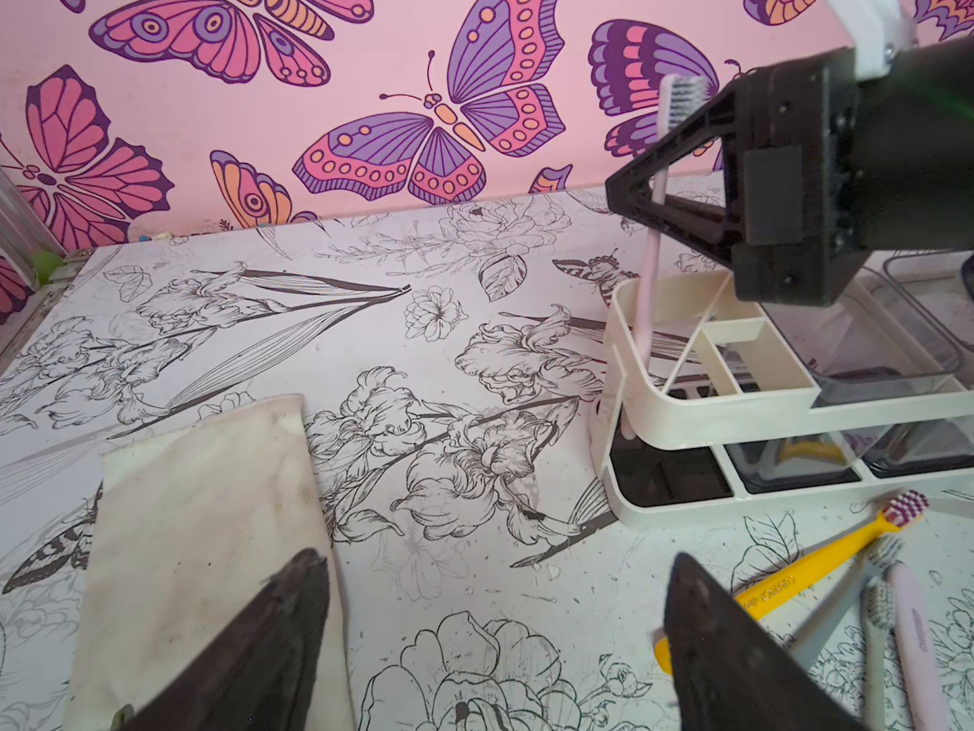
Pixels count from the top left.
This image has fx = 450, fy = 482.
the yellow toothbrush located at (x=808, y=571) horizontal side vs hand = Right
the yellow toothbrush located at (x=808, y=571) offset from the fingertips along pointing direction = 10cm
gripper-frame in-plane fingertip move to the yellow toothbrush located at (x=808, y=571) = 17cm to the right and 14cm down
